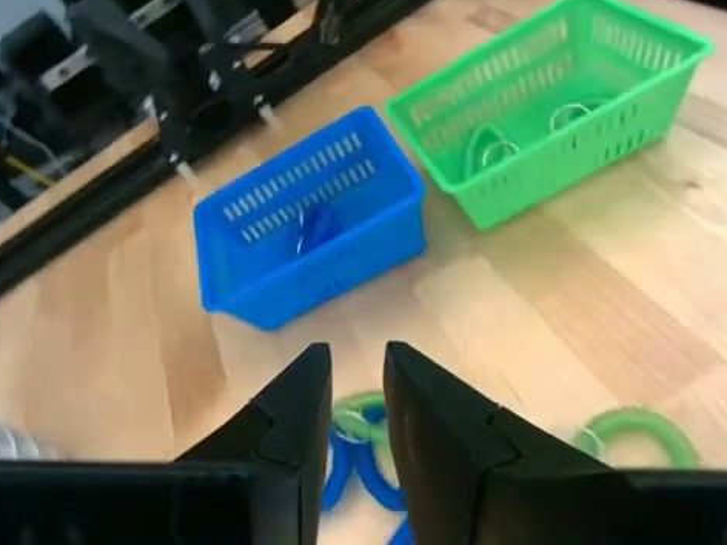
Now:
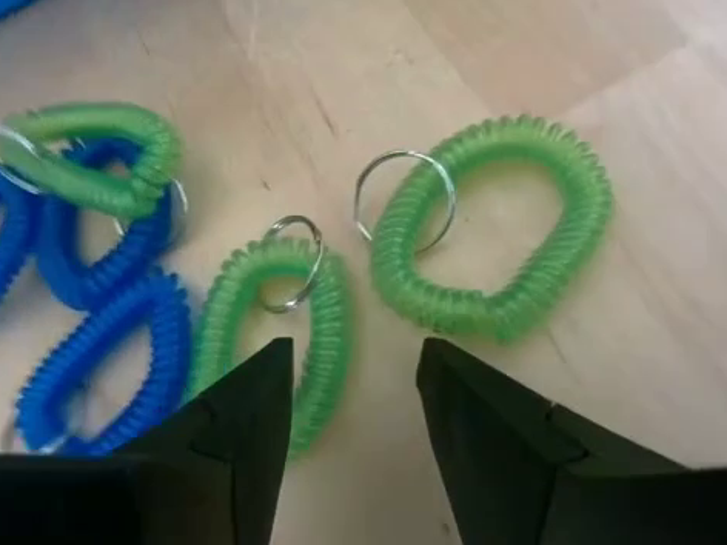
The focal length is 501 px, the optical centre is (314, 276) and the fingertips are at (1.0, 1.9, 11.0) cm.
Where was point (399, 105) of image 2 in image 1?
[560, 391]
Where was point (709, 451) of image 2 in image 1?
out of view
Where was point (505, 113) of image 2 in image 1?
[627, 401]
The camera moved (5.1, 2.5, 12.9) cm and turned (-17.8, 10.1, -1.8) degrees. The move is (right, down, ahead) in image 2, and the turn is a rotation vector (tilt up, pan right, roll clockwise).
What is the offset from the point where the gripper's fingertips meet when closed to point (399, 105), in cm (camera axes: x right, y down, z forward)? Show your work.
In image 1: (560, 391)
Lens distortion: small
Corrected for the turn = (560, 391) rotated by (17.8, -10.1, 1.8) degrees = (453, 236)
Shift in y = 236 - 105 = 131 px
Pixels from centre = 236 - 276 = -40 px
Depth = (focal length * move down - pixels from centre * move ahead) / shift = (501 * 2.5 - (-40) * 12.9) / 131 = (1252.5 - (-516)) / 131 = 1768.5 / 131 = 13.5 cm
Right of the camera = (x - centre x) * depth / focal length = (399 - 314) * 13.5 / 501 = 2.3 cm
Down from the camera = (y - centre y) * depth / focal length = (105 - 276) * 13.5 / 501 = -4.6 cm
Offset = (right, down, depth) - fingertips = (2.3, -4.6, 13.5) - (1.0, 1.9, 11.0) = (1.3, -6.5, 2.5) cm
Is that point where the fingertips would close? no
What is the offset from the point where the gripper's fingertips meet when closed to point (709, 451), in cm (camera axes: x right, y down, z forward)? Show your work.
In image 1: out of view, so can't triangulate
Estimated depth: about 9.0 cm
Right of the camera = (x - centre x) * depth / focal length = (709 - 314) * 9.0 / 501 = 7.1 cm
Down from the camera = (y - centre y) * depth / focal length = (451 - 276) * 9.0 / 501 = 3.1 cm
Offset = (right, down, depth) - fingertips = (7.1, 3.1, 9.0) - (1.0, 1.9, 11.0) = (6.1, 1.2, -2.0) cm
Is that point where the fingertips would close? no
